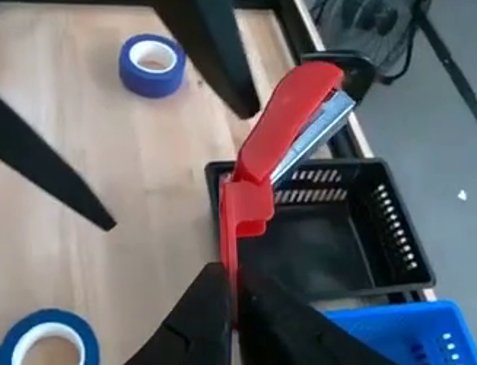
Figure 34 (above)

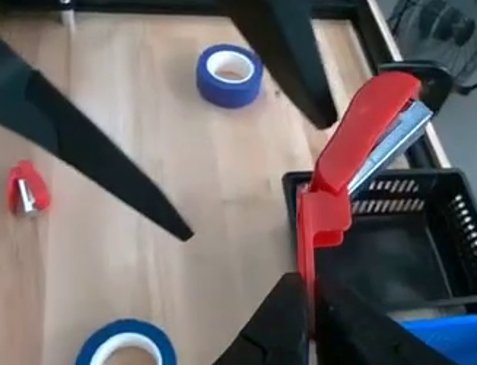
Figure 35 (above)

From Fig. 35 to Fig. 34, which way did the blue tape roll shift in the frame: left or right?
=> left
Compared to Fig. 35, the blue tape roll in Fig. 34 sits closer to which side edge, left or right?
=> left
